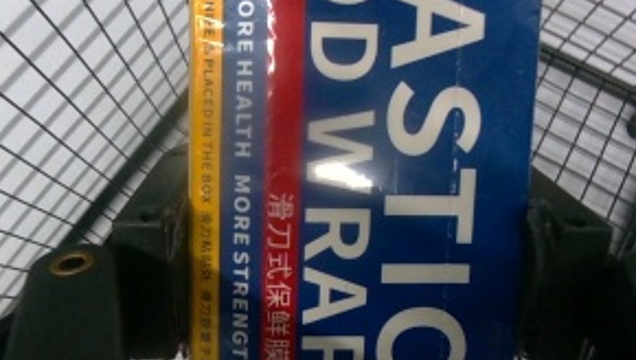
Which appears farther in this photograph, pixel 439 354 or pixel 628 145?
pixel 628 145

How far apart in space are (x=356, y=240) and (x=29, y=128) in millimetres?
217

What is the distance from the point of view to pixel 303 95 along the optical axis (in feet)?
0.198

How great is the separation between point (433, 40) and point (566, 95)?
0.199 m

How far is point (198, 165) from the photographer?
62 millimetres

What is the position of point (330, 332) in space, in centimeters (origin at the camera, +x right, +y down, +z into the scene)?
(0.1, 2.0, 6.5)

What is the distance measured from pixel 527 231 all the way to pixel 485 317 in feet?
0.042

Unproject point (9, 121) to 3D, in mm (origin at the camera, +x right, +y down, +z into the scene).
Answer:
(-151, -28, 223)

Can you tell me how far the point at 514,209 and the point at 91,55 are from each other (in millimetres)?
231

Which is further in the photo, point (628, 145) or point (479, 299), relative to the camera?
point (628, 145)

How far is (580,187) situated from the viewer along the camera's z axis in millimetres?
217

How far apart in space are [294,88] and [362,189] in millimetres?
16

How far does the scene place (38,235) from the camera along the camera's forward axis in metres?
0.206

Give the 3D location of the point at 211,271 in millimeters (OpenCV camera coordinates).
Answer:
(-14, 12, 63)

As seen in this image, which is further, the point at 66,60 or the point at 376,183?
the point at 66,60

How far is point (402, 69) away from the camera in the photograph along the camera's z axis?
61 mm

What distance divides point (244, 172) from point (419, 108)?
24mm

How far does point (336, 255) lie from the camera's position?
6.3 centimetres

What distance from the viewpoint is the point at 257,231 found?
62mm

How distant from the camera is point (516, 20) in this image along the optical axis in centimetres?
6.1

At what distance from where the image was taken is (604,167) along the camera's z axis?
21.9cm
